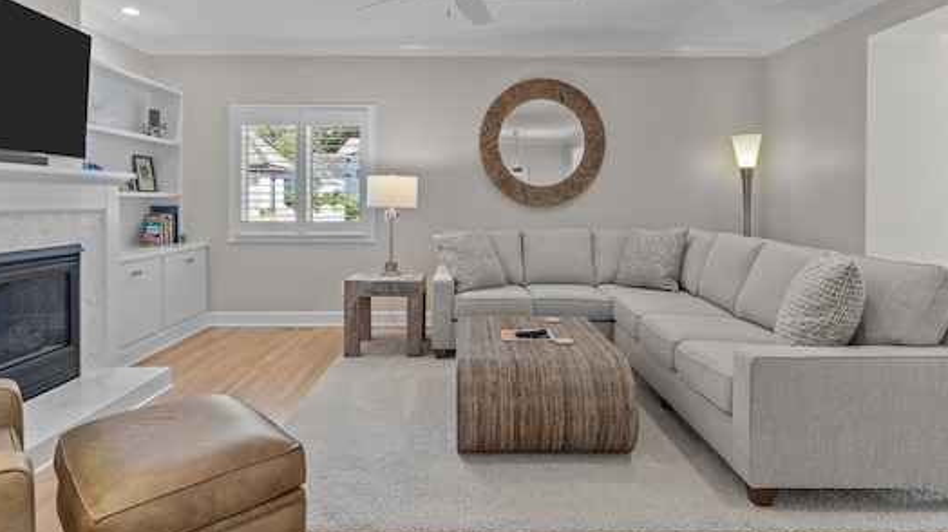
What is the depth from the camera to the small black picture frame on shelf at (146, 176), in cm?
493.0
